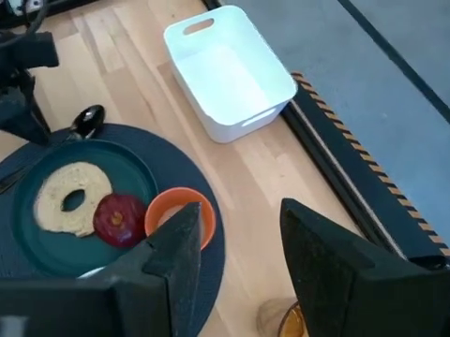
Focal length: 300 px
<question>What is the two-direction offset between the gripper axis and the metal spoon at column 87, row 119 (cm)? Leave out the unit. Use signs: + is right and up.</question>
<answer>-19.4, -4.0</answer>
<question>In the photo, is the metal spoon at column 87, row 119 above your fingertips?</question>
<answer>yes</answer>
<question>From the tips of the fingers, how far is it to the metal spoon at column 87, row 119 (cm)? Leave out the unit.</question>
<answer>41.6</answer>
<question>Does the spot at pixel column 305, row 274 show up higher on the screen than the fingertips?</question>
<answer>no</answer>
